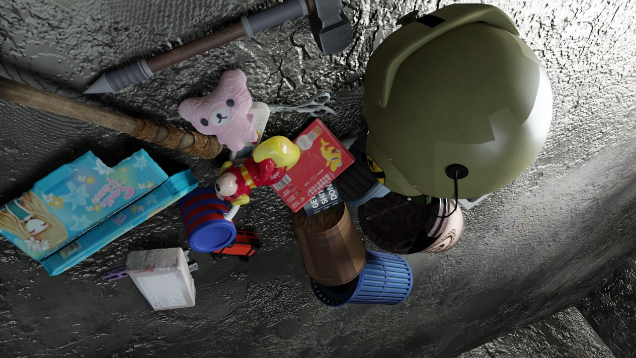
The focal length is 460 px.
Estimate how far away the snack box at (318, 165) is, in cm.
72.8
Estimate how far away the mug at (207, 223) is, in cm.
73.0
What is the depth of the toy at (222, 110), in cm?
59.0
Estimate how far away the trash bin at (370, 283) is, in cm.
108.1
